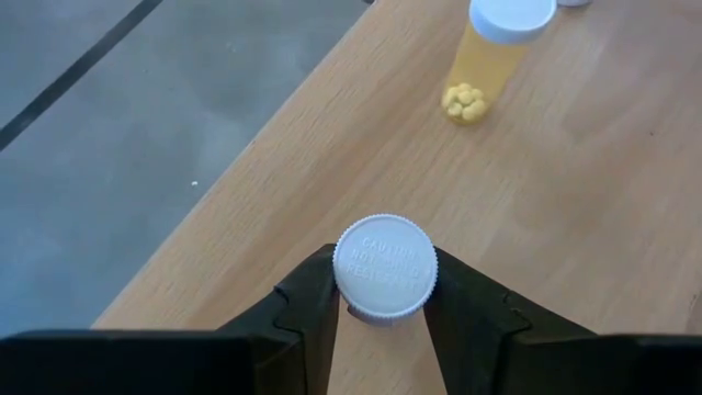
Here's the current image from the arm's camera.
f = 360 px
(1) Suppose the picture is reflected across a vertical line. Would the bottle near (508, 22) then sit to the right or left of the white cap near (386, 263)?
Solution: left
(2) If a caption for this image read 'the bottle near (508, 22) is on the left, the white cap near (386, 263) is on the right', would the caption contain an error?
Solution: yes
